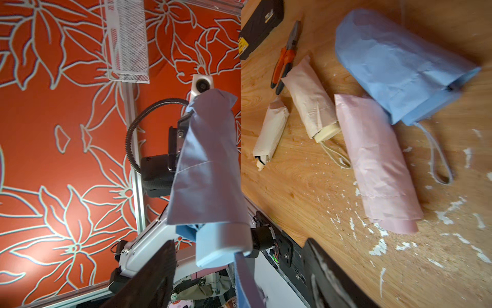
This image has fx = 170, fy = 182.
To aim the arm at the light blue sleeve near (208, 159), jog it 28mm left and 18mm up.
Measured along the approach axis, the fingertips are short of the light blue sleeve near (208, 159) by 60mm.
